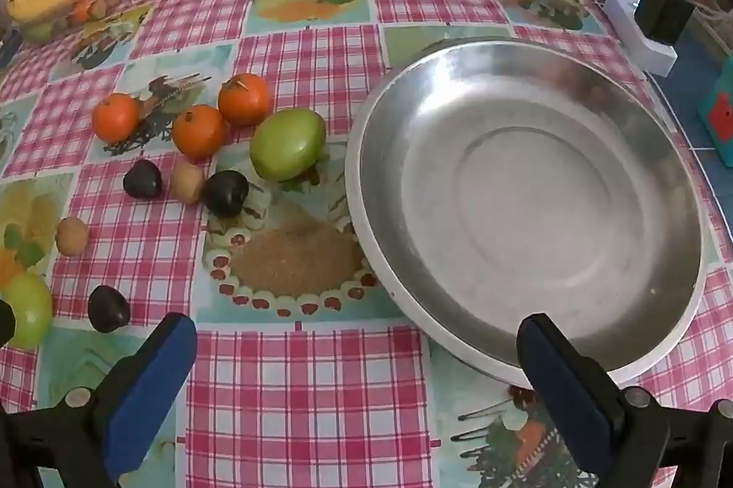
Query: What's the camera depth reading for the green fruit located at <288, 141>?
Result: About 8.2 in from the camera.
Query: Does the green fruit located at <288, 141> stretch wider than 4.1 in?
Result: nope
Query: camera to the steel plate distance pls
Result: Maybe 8.8 in.
